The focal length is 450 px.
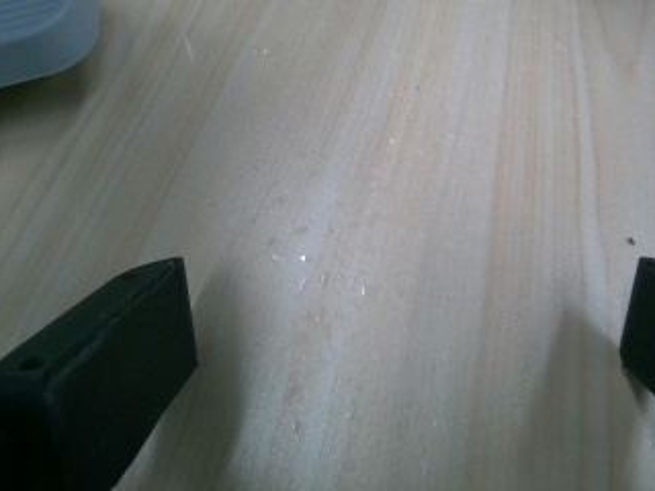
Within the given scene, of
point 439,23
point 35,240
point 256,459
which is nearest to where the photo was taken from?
point 256,459

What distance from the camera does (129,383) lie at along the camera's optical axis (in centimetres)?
6.7

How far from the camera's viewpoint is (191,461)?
0.297ft

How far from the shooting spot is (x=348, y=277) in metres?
0.106

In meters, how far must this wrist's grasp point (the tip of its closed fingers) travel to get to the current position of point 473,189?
0.030

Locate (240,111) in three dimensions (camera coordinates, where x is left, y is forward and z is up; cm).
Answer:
(2.5, 13.1, 3.9)

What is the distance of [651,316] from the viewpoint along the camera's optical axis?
7.3 cm

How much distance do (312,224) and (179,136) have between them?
0.048m

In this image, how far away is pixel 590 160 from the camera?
0.116 metres

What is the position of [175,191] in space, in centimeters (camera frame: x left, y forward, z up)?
(4.0, 12.0, 1.4)

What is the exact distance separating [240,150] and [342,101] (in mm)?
33

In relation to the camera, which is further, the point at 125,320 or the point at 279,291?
the point at 279,291

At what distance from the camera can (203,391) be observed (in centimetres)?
9.6

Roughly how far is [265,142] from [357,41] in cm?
4.8

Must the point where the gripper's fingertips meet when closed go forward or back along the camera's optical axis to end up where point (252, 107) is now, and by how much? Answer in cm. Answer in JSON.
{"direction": "forward", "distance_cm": 2.0}

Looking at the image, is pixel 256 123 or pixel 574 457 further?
pixel 256 123

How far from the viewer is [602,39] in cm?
13.7

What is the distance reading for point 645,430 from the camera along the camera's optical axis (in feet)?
0.282

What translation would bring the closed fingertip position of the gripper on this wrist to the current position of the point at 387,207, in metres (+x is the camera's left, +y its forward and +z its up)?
(0.003, 0.001, 0.017)

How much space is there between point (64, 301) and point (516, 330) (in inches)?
4.11

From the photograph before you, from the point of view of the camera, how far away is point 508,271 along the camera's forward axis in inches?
4.08

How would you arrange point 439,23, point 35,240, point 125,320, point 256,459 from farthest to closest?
point 439,23
point 35,240
point 256,459
point 125,320

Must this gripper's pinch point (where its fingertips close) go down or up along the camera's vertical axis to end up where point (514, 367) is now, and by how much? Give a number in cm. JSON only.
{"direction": "down", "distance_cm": 1.9}

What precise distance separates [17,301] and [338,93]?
0.098 metres

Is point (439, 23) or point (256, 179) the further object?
point (439, 23)

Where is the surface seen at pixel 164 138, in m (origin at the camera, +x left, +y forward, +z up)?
(0.045, 0.128, 0.030)
